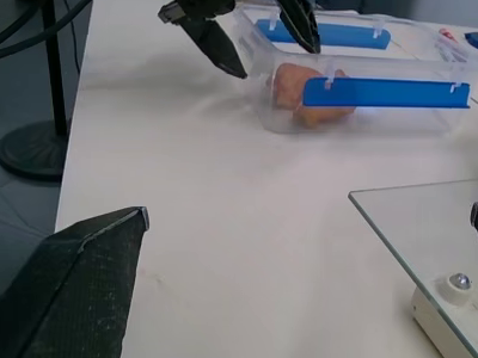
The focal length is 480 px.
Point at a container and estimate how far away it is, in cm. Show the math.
Location: (392, 85)
Opposite edges: (246, 67), (470, 82)
Apparent span = √((470 − 246)² + (82 − 67)²) = 225 px
Physical span ≈ 18.2 cm
Distance from the camera = focal length × physical span ÷ apparent span = 480 × 18.2 ÷ 225 = 38.8 cm
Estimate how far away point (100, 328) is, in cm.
7.6
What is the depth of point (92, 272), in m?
0.074
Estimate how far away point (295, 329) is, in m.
0.211
